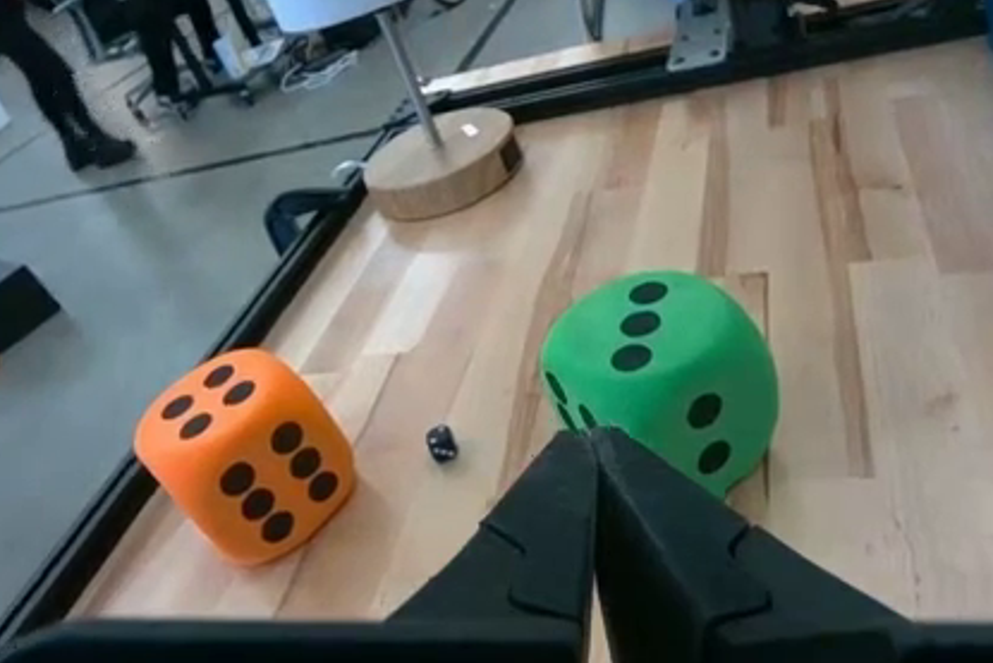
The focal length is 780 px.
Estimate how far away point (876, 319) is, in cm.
39.8
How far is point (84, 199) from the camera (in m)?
4.009
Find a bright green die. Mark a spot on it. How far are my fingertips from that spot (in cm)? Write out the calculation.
Where the fingertips would meet: pixel (593, 456), depth ≈ 11.0 cm
Bright green die: pixel (654, 353), depth ≈ 31.1 cm
Ahead = object depth − fingertip depth = 31.1 − 11.0 = 20.1 cm
Right of the fingertips ≈ 4.3 cm
Down from the fingertips ≈ -0.6 cm
Straight-line distance = √(ahead² + right² + down²) = √(20.1² + 4.3² + (-0.6)²) = 20.6 cm
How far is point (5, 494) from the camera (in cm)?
217.3
